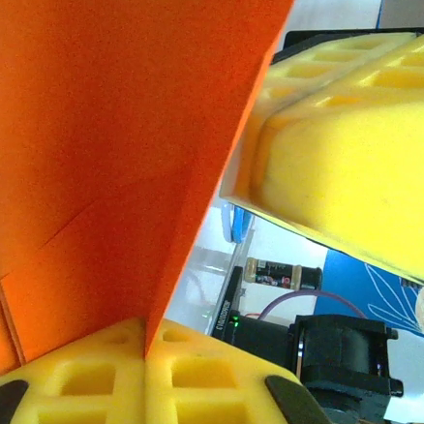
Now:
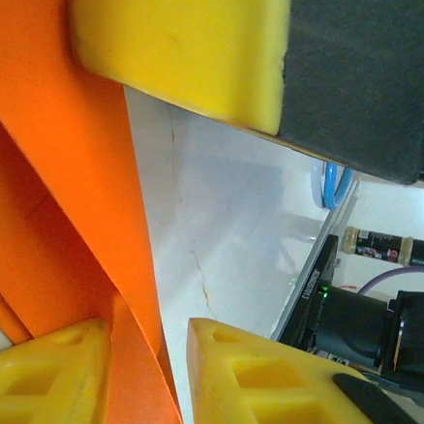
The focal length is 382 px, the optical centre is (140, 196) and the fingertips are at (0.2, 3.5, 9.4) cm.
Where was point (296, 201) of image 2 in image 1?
[208, 235]
